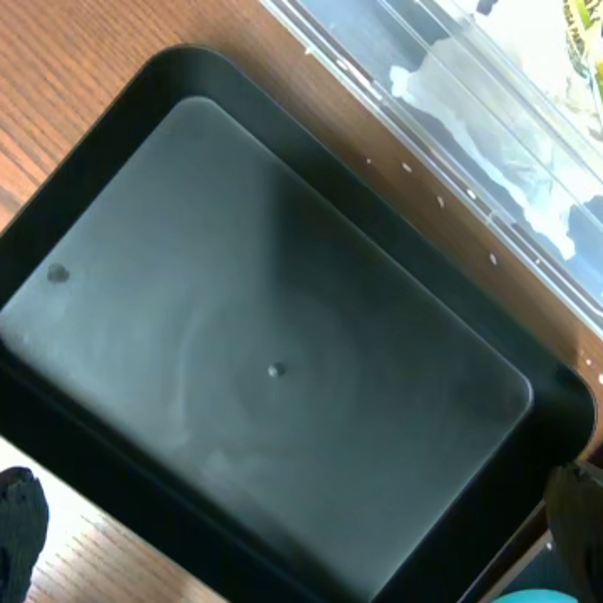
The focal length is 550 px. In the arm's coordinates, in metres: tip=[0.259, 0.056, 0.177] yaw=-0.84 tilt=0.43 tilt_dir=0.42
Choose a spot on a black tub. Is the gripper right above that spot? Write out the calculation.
Black tub: at (208, 332)
Where the gripper would land: (239, 349)
Error right in the image ~ -0.016 m
Error up in the image ~ 0.009 m
Image right, in the arm's axes = (cos(yaw), sin(yaw)) = (cos(-0.84), sin(-0.84)) = (0.667, -0.745)
Image up, in the arm's axes = (-sin(yaw), cos(yaw)) = (0.745, 0.667)
Move = error right * image right + error up * image up = -0.016 * (0.667, -0.745) + 0.009 * (0.745, 0.667) = (-0.004, 0.018) m
New position = tip + move = (0.259, 0.056) + (-0.004, 0.018) = (0.255, 0.074) m
Distance to move = sqrt((-0.004)**2 + 0.018**2) = 0.018 m
Lined up (within 0.02 m)? 0.018 < 0.02, so yes
